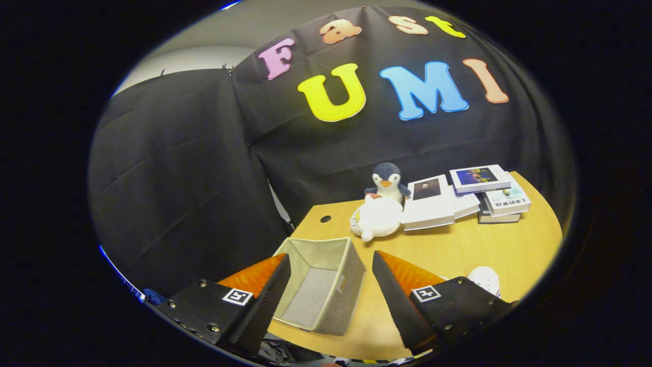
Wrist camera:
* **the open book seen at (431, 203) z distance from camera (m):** 0.470
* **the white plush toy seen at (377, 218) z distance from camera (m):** 0.497
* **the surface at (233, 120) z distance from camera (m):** 0.859
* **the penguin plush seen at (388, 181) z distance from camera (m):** 0.556
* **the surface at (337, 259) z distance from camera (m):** 0.403
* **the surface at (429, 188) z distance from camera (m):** 0.552
